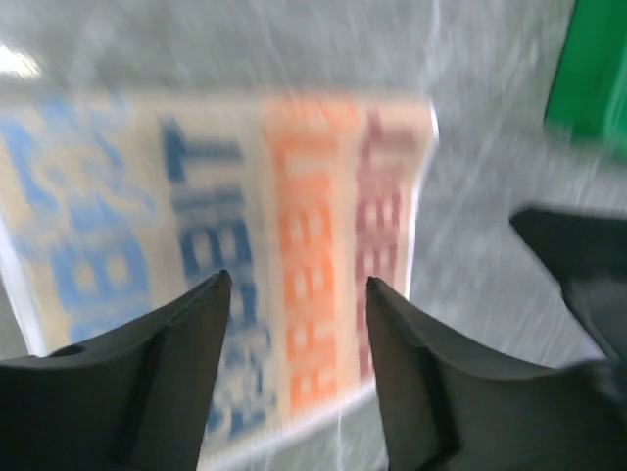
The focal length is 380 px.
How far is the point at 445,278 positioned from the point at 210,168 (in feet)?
0.823

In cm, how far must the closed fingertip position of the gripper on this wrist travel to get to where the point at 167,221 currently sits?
9.8

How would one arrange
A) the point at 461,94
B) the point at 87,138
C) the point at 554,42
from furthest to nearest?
the point at 554,42 → the point at 461,94 → the point at 87,138

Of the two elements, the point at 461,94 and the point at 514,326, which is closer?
the point at 461,94

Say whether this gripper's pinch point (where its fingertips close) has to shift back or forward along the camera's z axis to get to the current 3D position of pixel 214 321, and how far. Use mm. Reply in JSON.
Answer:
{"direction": "back", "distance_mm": 24}

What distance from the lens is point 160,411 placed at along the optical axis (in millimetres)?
83

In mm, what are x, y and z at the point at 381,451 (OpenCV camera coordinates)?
(69, 214, 381)

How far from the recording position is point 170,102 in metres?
0.195

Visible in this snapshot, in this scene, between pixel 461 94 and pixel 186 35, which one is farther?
pixel 461 94

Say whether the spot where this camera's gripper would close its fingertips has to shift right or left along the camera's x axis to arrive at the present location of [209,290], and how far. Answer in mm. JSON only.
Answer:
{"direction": "left", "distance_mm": 27}

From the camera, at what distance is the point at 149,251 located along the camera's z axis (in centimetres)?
20.7

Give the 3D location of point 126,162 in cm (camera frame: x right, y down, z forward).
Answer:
(-9.3, -3.8, 19.0)

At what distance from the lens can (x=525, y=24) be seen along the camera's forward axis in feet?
1.110

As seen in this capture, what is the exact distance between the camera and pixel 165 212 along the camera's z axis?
0.679ft

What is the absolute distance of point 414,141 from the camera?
298 mm

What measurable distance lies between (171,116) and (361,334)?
21.6cm

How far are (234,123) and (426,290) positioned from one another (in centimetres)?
23.3

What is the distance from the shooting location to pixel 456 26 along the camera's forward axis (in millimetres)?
292

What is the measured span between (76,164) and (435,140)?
25.3 cm

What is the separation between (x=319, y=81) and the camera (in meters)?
0.239

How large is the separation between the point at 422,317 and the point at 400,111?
0.711 ft

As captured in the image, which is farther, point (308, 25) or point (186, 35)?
point (308, 25)

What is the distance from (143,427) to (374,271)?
0.798 ft

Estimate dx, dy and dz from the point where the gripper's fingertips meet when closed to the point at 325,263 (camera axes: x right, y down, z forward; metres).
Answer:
(0.015, 0.000, 0.122)

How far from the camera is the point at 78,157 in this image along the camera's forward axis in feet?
0.586

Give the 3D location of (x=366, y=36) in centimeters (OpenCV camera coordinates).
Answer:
(3.6, -13.2, 25.0)

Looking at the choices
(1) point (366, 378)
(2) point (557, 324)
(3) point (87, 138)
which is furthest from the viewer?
(2) point (557, 324)
